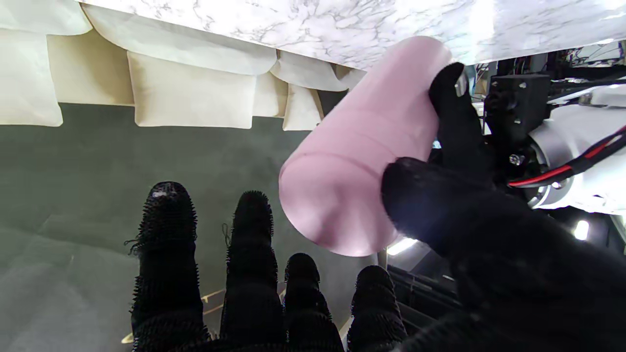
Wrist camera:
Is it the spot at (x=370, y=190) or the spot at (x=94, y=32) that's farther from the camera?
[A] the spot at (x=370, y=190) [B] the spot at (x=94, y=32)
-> B
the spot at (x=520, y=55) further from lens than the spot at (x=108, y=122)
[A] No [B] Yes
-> B
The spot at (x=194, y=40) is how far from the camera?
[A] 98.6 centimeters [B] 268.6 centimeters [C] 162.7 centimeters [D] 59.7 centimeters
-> D
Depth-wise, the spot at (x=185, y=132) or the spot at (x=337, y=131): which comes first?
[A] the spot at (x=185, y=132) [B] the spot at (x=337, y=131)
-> B
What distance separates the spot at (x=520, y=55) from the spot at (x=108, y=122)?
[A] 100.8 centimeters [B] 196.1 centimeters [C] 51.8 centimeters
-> A
